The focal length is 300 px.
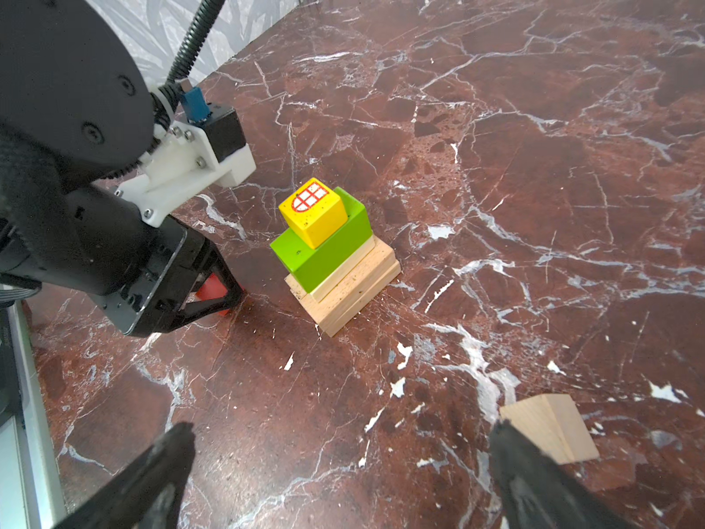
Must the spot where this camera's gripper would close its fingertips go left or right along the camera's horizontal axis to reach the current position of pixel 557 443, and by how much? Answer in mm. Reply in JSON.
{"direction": "right", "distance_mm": 108}

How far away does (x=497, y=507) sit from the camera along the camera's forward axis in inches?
6.30

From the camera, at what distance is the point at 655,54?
11.84 inches

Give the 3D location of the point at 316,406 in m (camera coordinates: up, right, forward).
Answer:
(-0.093, -0.026, 0.206)

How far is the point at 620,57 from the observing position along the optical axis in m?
0.310

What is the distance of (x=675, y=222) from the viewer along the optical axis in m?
0.215

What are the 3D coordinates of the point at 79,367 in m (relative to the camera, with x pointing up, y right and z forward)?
(-0.093, -0.263, 0.273)

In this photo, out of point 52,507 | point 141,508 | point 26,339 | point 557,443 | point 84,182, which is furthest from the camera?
point 26,339

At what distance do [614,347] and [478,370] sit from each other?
7.9 cm

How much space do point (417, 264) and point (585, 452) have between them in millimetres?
142

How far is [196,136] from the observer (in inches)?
7.23

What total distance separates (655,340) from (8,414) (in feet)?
1.671

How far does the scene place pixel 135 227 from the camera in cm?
17.1

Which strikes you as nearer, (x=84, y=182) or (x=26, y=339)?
(x=84, y=182)

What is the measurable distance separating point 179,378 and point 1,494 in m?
0.163

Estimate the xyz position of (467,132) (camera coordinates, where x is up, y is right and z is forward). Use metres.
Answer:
(0.124, 0.115, 0.308)

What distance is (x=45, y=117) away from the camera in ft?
0.272

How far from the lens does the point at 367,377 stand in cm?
20.9

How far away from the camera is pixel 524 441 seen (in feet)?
0.270

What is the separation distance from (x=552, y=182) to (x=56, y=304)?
52.4 cm

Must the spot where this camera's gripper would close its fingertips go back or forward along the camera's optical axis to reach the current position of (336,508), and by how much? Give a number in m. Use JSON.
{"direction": "forward", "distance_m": 0.080}

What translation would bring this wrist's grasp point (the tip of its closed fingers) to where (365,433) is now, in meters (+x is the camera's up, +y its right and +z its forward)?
(-0.050, 0.014, 0.097)

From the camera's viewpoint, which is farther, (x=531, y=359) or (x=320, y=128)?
(x=320, y=128)

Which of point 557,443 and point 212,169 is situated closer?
point 557,443

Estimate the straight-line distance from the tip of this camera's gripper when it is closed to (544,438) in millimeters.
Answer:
128

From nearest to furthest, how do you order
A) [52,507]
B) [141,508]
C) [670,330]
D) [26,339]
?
[141,508], [670,330], [52,507], [26,339]
